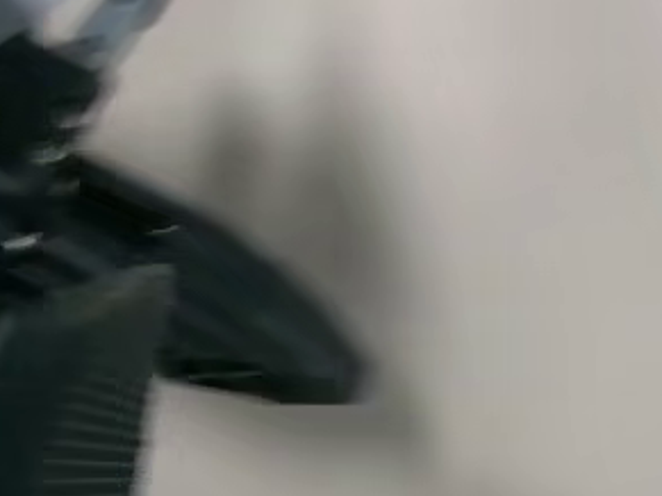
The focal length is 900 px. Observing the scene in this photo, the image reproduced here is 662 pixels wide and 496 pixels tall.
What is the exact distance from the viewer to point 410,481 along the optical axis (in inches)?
8.22

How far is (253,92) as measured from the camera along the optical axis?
24.4cm

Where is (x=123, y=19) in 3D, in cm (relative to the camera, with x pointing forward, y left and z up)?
(19.2, 4.5, 5.0)

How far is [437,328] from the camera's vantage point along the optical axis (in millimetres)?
226

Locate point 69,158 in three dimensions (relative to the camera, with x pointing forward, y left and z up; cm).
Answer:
(18.0, 5.3, 1.8)

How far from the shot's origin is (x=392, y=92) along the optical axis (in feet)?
0.825

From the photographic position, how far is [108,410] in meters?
0.083

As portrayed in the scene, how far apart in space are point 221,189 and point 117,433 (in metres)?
0.149

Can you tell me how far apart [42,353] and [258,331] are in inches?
4.10

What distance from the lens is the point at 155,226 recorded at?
189 millimetres

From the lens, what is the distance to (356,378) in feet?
0.614

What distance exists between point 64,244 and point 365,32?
0.395 feet

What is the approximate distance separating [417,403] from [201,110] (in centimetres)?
9.5

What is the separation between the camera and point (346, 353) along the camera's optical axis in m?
0.187

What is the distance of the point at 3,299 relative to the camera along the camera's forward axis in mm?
173

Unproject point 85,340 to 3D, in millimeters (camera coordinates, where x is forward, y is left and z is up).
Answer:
(78, 21, -8)

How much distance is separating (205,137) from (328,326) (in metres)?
0.074
